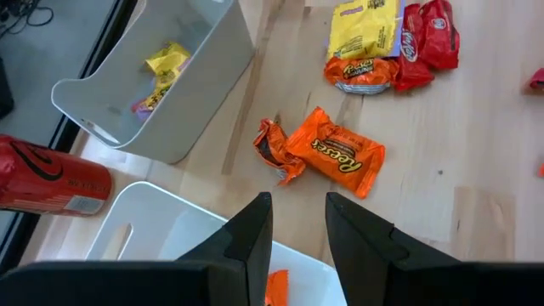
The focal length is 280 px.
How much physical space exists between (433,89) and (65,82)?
0.377 metres

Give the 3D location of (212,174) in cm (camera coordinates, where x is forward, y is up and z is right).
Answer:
(29.8, -2.1, -6.7)

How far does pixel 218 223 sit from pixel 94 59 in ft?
0.977

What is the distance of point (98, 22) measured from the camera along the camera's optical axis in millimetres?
1905

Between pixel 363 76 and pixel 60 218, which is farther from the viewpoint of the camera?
pixel 60 218

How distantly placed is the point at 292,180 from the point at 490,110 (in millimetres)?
188

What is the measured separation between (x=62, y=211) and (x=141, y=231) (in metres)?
0.100

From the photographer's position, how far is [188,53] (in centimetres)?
34.8

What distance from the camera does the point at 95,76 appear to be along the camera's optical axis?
0.313 metres

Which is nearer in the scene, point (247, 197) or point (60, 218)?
point (247, 197)

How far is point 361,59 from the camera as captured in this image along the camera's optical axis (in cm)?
27.5

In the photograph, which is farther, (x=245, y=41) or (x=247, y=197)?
(x=245, y=41)

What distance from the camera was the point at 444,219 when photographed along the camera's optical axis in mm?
227

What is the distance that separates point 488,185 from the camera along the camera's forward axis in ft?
0.742

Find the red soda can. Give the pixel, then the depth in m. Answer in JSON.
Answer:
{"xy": [47, 180], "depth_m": 0.251}

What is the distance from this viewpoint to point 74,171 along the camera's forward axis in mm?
279

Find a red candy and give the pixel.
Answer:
(537, 78)

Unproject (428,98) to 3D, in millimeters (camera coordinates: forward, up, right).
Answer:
(261, 55, 147)

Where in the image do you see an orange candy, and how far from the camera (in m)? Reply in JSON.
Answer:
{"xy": [276, 286], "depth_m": 0.221}

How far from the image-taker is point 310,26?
322 millimetres
